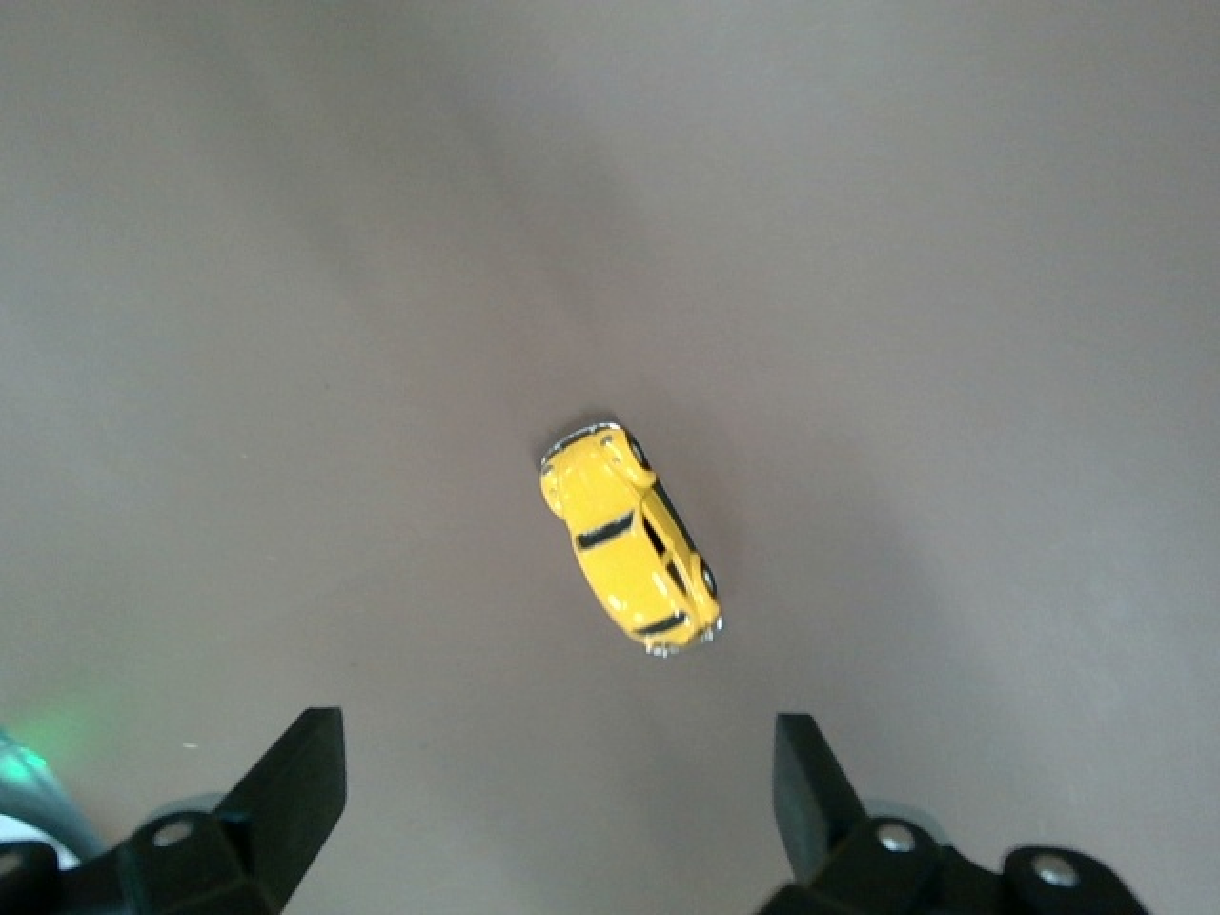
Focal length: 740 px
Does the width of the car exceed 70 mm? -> no
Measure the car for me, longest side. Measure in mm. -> 110 mm
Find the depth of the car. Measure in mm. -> 310 mm
